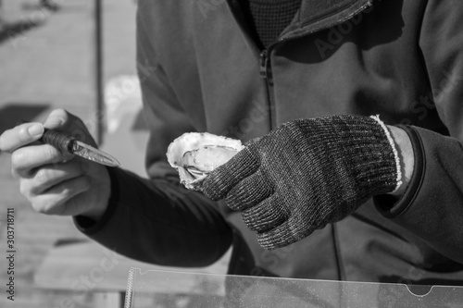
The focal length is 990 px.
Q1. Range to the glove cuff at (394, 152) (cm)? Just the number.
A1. 97.7

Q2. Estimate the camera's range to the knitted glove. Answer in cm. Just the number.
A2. 92.6

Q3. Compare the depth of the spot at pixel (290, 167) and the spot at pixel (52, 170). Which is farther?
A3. spot at pixel (52, 170)

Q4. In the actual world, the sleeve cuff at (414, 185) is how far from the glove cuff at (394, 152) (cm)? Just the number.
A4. 3.9

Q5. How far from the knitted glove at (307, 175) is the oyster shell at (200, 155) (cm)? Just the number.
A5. 13.7

